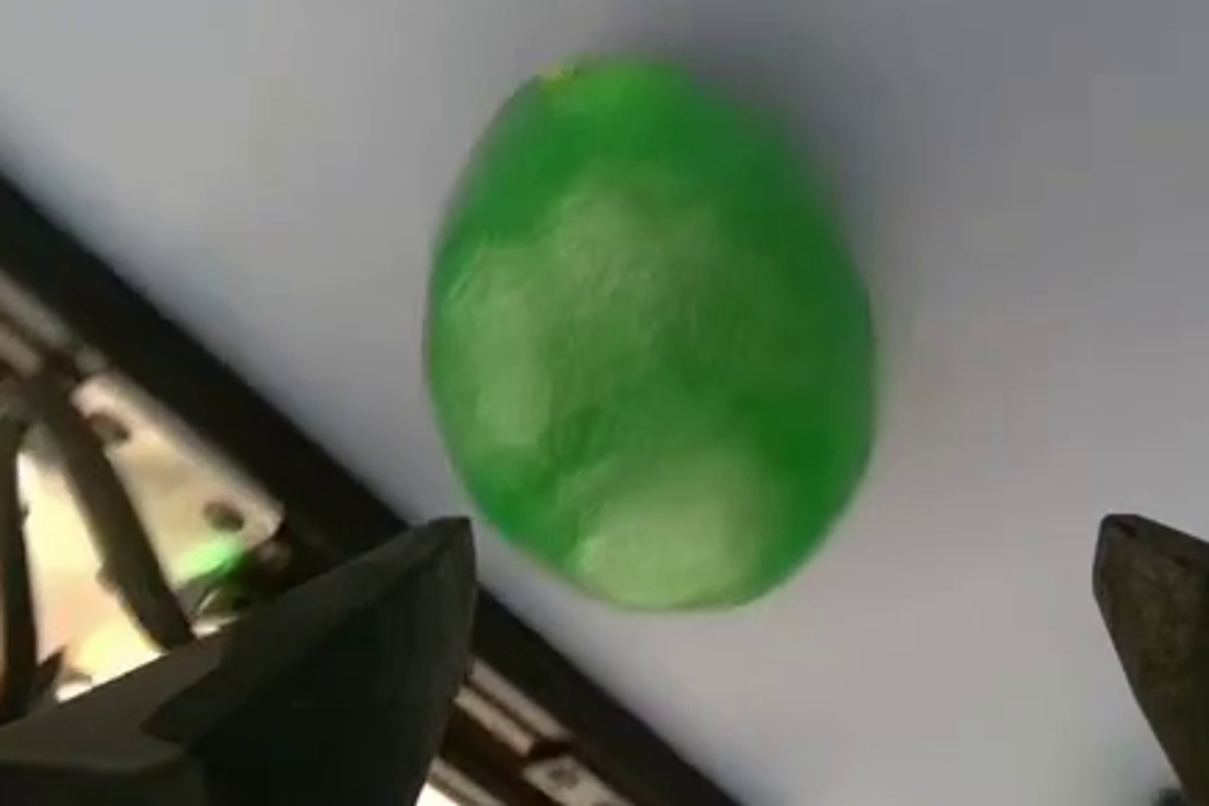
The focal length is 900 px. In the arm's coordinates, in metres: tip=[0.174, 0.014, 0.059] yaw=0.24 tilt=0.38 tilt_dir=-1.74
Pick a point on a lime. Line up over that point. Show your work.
Lime: pixel (648, 329)
Where the gripper would land: (793, 471)
Gap right in the picture: about -0.019 m
Gap up in the picture: about 0.020 m
Picture right, in the arm's axes = (cos(yaw), sin(yaw)) = (cos(0.24), sin(0.24)) = (0.971, 0.238)
Picture up, in the arm's axes = (-sin(yaw), cos(yaw)) = (-0.238, 0.971)
Move = gap right * picture right + gap up * picture up = -0.019 * (0.971, 0.238) + 0.020 * (-0.238, 0.971) = (-0.023, 0.015) m
New position = tip + move = (0.174, 0.014) + (-0.023, 0.015) = (0.151, 0.029) m
Distance to move = sqrt((-0.023)^2 + 0.015^2) = 0.027 m
Lined up before moving (within 0.02 m)? 0.027 >= 0.02, so no
